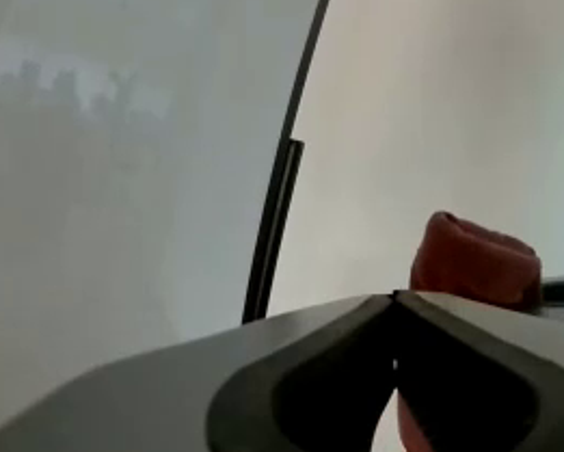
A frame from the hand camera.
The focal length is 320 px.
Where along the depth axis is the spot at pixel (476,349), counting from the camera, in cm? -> approximately 6.9cm
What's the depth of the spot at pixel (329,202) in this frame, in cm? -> approximately 76.7cm
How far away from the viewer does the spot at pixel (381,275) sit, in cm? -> approximately 83.6cm
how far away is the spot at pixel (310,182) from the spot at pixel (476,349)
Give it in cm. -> approximately 69.5cm
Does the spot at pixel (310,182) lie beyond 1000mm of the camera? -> no
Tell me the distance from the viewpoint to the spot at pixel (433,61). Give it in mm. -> approximately 686mm
